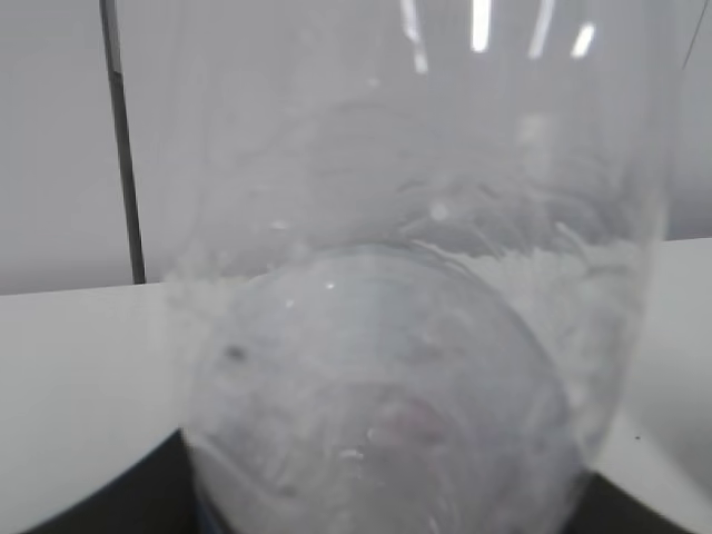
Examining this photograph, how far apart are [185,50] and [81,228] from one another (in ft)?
0.412

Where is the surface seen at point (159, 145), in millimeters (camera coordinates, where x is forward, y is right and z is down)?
(333, -119, -63)

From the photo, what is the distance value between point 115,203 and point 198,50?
10.6 cm

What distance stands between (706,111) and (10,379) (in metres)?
0.517

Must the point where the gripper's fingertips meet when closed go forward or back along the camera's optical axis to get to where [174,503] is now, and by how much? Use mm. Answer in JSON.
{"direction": "back", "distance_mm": 50}

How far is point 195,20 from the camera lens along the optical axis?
30.3cm

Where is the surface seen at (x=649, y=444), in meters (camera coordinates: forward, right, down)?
(0.253, 0.134, 0.090)

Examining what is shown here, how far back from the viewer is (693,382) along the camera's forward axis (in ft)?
0.964

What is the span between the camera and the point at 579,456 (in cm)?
24.2

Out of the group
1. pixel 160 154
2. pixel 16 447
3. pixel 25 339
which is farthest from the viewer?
pixel 160 154

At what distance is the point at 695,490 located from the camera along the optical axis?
23.3cm

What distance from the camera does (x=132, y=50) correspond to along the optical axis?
0.988ft

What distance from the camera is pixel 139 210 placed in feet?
1.136

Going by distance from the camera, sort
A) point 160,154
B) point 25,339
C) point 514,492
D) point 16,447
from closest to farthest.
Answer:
point 514,492 → point 16,447 → point 25,339 → point 160,154

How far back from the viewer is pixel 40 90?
29.6 cm

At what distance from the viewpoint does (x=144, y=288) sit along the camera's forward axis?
0.326 m

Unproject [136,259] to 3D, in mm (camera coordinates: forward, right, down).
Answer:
(360, -144, 7)

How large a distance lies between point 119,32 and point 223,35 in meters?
0.054

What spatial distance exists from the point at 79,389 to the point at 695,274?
400mm

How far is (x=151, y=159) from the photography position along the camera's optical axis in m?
0.335

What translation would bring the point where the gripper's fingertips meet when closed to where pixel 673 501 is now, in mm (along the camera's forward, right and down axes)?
(107, 129, 72)

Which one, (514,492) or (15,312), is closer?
(514,492)

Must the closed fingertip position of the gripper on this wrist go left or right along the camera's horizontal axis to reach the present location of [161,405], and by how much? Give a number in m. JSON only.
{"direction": "left", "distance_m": 0.090}

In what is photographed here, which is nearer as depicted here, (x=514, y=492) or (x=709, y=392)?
(x=514, y=492)

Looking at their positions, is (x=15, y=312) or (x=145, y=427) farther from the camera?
(x=15, y=312)

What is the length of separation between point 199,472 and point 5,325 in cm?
26.1

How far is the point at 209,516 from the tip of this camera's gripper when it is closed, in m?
0.051
